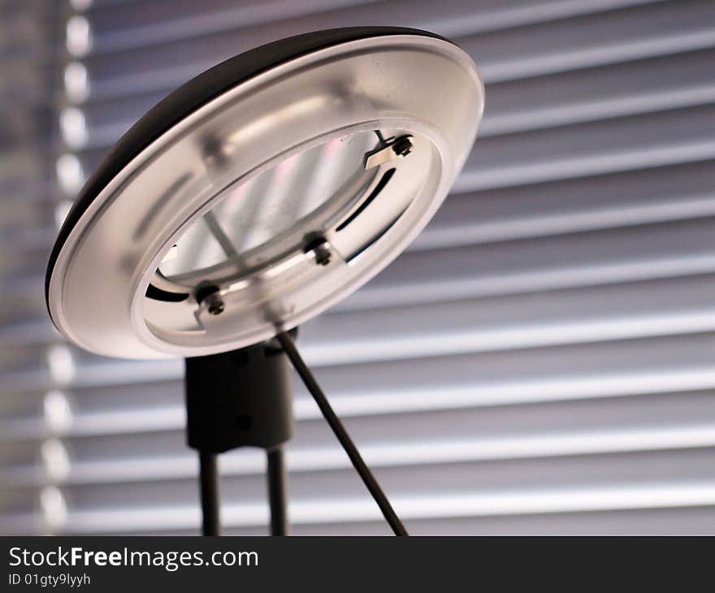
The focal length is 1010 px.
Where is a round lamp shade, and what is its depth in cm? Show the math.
Location: (263, 192)
Edges: (55, 322), (471, 62)
Size in pixels = √((471 − 55)² + (322 − 62)²) = 491 px
True size ≈ 13.0 cm
Distance from the camera = focal length × true size / size in pixels = 1010 × 13.0 / 491 = 26.7 cm
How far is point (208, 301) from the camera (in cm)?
30.0
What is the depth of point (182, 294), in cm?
29.8
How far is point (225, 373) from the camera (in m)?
0.319
